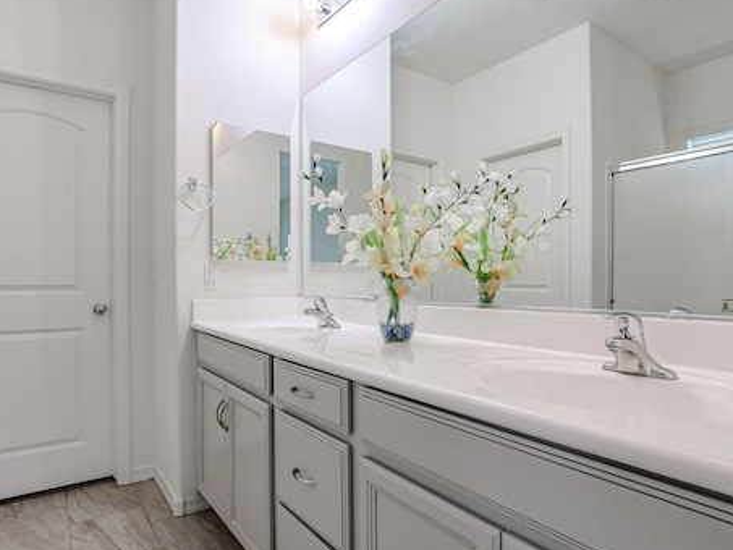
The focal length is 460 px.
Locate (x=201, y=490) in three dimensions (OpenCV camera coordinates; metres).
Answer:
(-0.68, 0.90, 1.92)

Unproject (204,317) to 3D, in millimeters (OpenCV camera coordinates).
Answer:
(-718, 194, 2077)

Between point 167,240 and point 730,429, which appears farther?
point 167,240

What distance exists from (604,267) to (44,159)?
97.2 inches

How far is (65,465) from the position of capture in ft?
7.43

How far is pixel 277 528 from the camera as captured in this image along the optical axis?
1311mm

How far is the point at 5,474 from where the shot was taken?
214 cm

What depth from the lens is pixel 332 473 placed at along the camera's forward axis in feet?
3.41

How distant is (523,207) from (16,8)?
244cm

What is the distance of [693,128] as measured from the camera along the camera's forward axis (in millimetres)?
930

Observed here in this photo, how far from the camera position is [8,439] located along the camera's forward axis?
7.08 feet

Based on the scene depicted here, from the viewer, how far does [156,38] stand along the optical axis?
2.43 meters

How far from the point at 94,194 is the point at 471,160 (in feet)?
6.31

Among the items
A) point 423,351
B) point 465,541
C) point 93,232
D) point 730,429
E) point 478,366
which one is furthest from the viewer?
point 93,232

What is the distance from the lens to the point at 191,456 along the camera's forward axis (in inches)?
79.4

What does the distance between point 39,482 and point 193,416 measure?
0.87 m

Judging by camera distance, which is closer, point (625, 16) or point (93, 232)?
point (625, 16)

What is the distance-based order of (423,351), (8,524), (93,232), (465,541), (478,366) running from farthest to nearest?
1. (93,232)
2. (8,524)
3. (423,351)
4. (478,366)
5. (465,541)

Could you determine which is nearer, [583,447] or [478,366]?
[583,447]

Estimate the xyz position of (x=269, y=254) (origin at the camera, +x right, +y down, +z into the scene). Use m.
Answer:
(-0.47, -0.10, 2.27)

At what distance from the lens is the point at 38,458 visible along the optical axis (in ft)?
7.26

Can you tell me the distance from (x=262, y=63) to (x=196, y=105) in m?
0.43

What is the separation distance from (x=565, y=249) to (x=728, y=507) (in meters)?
0.83
